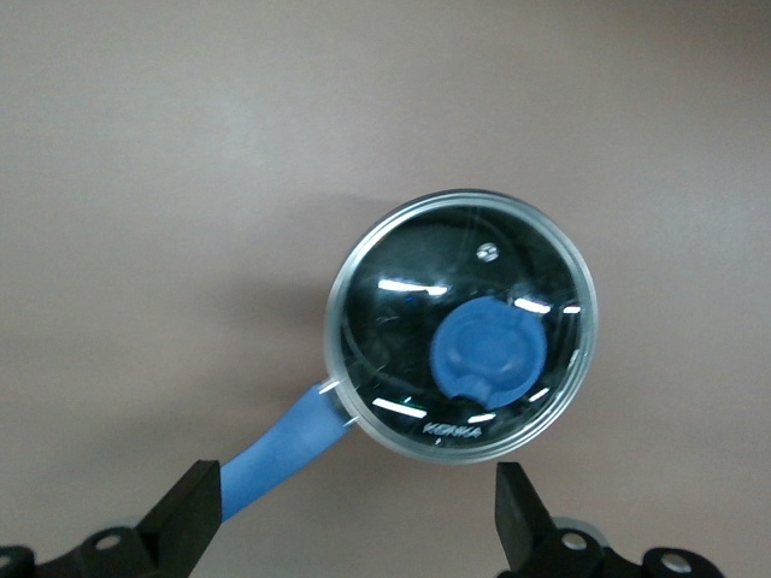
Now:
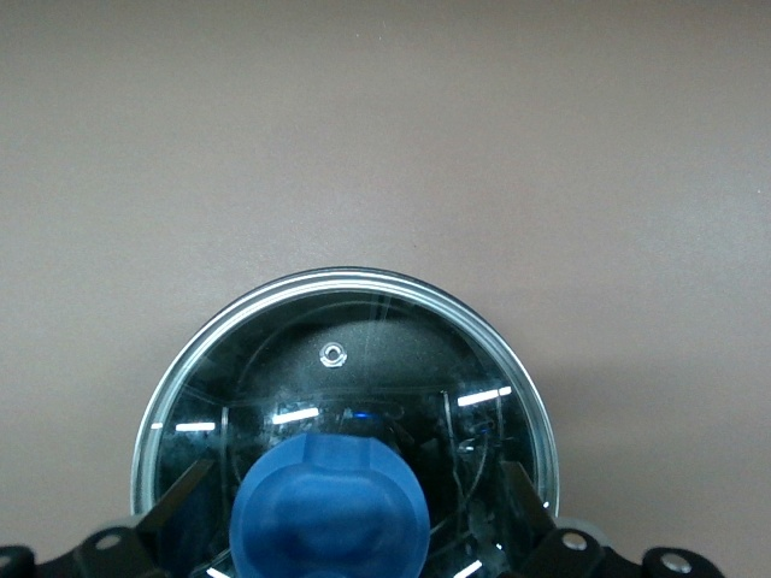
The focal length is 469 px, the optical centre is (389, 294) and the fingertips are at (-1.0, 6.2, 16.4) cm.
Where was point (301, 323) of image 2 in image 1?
[465, 223]
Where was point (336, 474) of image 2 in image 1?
[498, 325]
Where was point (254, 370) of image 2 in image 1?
[431, 247]
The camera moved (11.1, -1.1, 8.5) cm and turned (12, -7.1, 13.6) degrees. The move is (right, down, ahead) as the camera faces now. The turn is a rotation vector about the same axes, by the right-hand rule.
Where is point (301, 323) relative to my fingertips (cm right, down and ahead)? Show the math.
Match in image 1: (465, 223)
Lens distortion: small
Corrected for the turn = (465, 223) rotated by (-12, 7.1, -13.6) degrees = (517, 297)
Disparity in x = 517 − 301 = 216 px
Pixels from centre = 517 − 389 = 128 px
Depth = (focal length × move right − pixels from centre × move ahead) / disparity = (469 × 11.1 − 128 × 8.5) / 216 = (5205.9 − 1088) / 216 = 4117.9 / 216 = 19.1 cm
Right of the camera = (x − centre x) × depth / focal length = (301 − 389) × 19.1 / 469 = -3.6 cm
Down from the camera = (y − centre y) × depth / focal length = (323 − 294) × 19.1 / 469 = 1.2 cm
From the fingertips = (right, down, depth) − fingertips = (-3.6, 1.2, 19.1) − (-1.0, 6.2, 16.4) = (-2.6, -5.0, 2.7) cm
Between the fingers? no
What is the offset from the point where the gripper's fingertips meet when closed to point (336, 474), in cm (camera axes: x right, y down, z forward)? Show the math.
Match in image 1: (498, 325)
Lens distortion: small
Corrected for the turn = (498, 325) rotated by (-12, 7.1, -13.6) degrees = (582, 393)
Disparity in x = 582 − 336 = 246 px
Pixels from centre = 582 − 389 = 193 px
Depth = (focal length × move right − pixels from centre × move ahead) / disparity = (469 × 11.1 − 193 × 8.5) / 246 = (5205.9 − 1640.5) / 246 = 3565.4 / 246 = 14.5 cm
Right of the camera = (x − centre x) × depth / focal length = (336 − 389) × 14.5 / 469 = -1.6 cm
Down from the camera = (y − centre y) × depth / focal length = (474 − 294) × 14.5 / 469 = 5.6 cm
From the fingertips = (right, down, depth) − fingertips = (-1.6, 5.6, 14.5) − (-1.0, 6.2, 16.4) = (-0.6, -0.6, -1.9) cm
Between the fingers? yes
